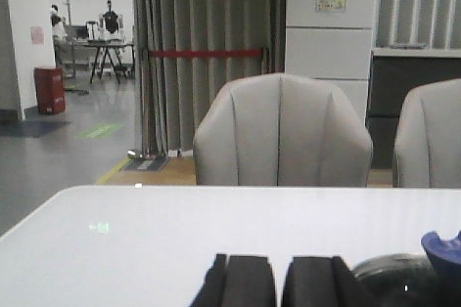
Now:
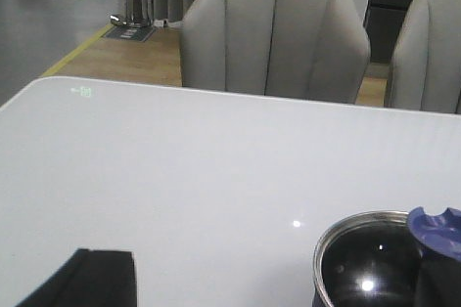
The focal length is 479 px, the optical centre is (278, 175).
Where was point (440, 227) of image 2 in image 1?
[456, 247]
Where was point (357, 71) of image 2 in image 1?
[363, 165]
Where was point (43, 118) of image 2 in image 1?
[69, 220]
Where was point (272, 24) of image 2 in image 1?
[278, 131]
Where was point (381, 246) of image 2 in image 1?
[406, 287]
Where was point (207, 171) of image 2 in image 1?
[227, 251]
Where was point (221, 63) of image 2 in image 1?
[233, 169]
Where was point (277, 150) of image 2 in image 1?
[293, 229]
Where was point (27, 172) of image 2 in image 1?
[54, 265]
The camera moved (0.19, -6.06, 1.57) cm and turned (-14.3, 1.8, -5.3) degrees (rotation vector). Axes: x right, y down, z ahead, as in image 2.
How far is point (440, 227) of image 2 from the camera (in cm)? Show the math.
Match in image 1: (456, 247)
Lens distortion: small
Without the rotation = (456, 247) rotated by (14.3, -1.8, 5.3) degrees = (436, 142)
Parallax in y = 142 - 227 = -85 px
Pixels from centre = 142 - 175 = -33 px
Depth = (focal length * move down - pixels from centre * move ahead) / parallax = (479 * (-6.06) - (-33) * 1.57) / (-85) = (-2902.74 - (-51.81)) / (-85) = -2850.93 / (-85) = 33.5 cm
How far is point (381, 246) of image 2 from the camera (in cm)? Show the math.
Match in image 1: (406, 287)
Lens distortion: small
Without the rotation = (406, 287) rotated by (14.3, -1.8, 5.3) degrees = (381, 175)
Parallax in y = 175 - 246 = -71 px
Pixels from centre = 175 - 175 = 0 px
Depth = (focal length * move down - pixels from centre * move ahead) / parallax = (479 * (-6.06) - 0 * 1.57) / (-71) = (-2902.74 - 0) / (-71) = -2902.74 / (-71) = 40.9 cm
